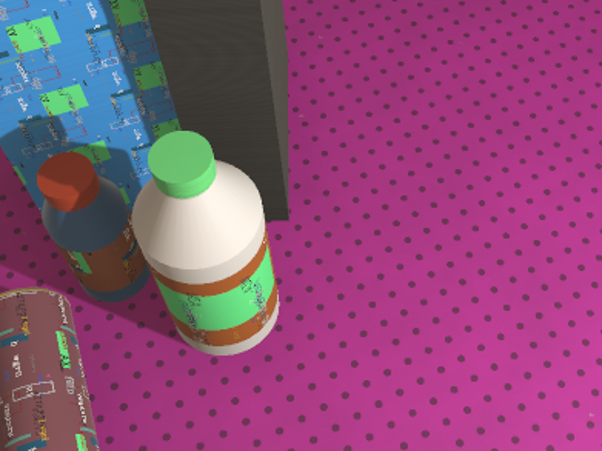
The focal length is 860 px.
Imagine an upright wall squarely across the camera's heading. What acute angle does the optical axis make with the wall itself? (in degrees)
31
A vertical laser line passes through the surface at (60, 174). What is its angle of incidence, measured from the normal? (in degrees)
0
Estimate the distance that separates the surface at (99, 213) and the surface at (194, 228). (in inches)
3
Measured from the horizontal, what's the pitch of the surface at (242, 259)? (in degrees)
89
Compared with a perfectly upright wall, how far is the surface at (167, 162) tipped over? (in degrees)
90
